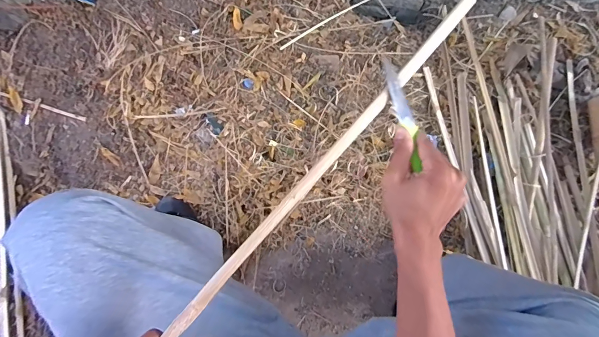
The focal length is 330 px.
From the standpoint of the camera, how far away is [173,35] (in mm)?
876

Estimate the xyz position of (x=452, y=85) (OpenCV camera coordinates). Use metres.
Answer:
(0.402, -0.217, 0.843)

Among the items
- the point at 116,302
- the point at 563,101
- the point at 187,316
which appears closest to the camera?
the point at 187,316

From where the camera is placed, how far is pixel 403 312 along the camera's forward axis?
35.7 cm

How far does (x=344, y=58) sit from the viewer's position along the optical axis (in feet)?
2.84

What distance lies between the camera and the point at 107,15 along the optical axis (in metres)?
0.86

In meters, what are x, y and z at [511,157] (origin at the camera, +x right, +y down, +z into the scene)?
(0.514, -0.026, 0.769)

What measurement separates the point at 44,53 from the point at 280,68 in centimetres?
58.7

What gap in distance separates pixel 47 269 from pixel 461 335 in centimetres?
48.3

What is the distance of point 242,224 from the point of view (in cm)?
83.4

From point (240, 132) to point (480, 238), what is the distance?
2.093 feet

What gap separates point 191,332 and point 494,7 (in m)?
1.02

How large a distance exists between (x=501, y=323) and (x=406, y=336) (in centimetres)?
12.9

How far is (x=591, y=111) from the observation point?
76.6 centimetres

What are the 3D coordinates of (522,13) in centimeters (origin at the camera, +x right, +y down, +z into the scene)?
(60.5, -41.8, 84.6)

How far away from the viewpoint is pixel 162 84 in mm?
873

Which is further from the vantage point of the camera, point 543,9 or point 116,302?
point 543,9

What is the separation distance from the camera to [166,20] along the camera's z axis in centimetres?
87.4

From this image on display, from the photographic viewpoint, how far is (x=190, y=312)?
34.6 cm

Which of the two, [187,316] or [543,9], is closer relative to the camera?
[187,316]

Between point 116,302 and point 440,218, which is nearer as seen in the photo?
point 440,218

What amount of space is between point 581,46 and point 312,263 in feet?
2.89

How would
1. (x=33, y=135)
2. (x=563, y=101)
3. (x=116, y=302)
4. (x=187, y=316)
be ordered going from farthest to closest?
(x=33, y=135) → (x=563, y=101) → (x=116, y=302) → (x=187, y=316)
